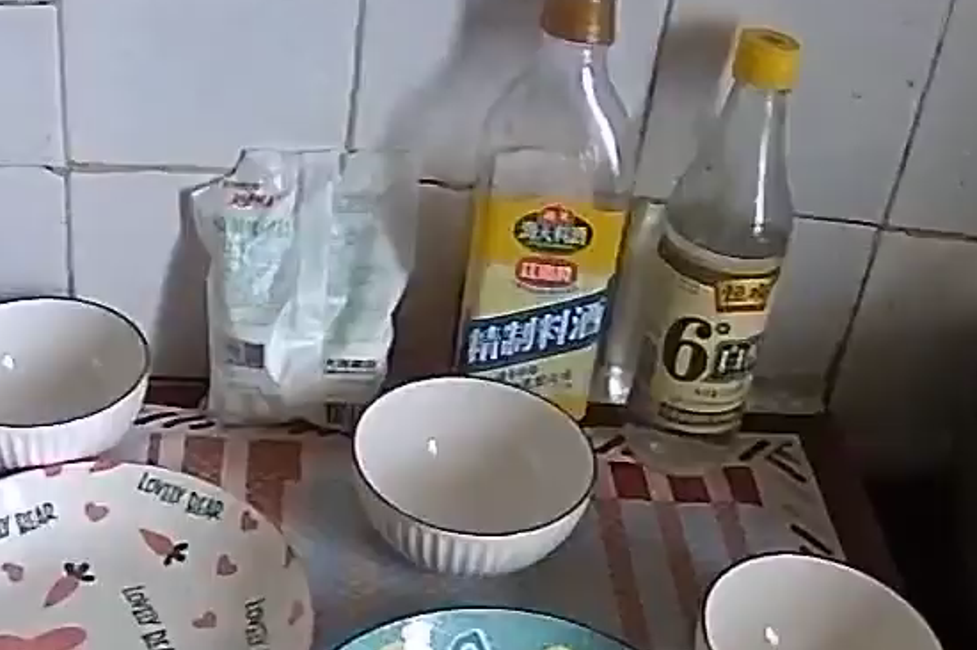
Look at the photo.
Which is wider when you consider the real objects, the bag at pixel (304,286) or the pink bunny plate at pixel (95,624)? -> the pink bunny plate
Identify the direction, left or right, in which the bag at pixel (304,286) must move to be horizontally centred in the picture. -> right
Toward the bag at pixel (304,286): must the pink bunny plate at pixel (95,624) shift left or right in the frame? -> right
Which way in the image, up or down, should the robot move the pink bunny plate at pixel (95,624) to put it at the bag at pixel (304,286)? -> up
